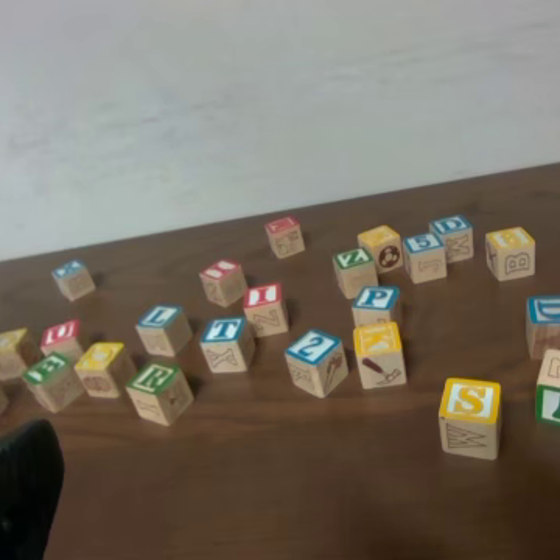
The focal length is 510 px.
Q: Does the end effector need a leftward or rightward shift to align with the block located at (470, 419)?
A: right
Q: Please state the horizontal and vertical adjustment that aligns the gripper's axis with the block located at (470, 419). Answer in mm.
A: 85 mm to the right; 107 mm down
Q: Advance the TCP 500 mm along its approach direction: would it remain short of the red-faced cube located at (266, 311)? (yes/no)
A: no
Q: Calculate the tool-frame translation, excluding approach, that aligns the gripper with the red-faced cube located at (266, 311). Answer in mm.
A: 35 mm to the left; 121 mm down
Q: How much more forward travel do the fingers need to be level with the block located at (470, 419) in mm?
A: about 140 mm
